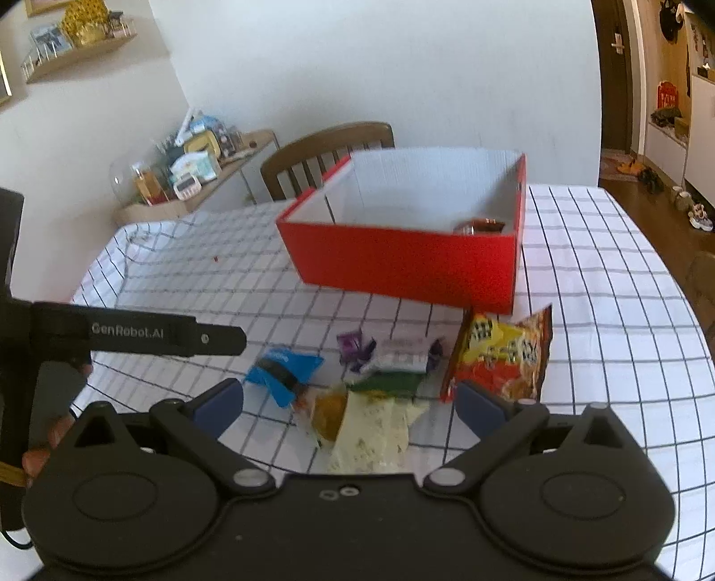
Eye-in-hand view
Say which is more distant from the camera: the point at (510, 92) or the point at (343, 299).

the point at (510, 92)

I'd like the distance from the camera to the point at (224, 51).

~93.2 centimeters

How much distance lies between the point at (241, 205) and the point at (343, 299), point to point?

~75.4 centimeters

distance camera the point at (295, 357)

~31.7 centimeters

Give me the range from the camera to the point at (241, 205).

~100.8 centimeters

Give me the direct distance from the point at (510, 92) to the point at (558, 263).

~88.7 centimeters

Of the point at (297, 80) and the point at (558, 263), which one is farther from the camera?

the point at (297, 80)

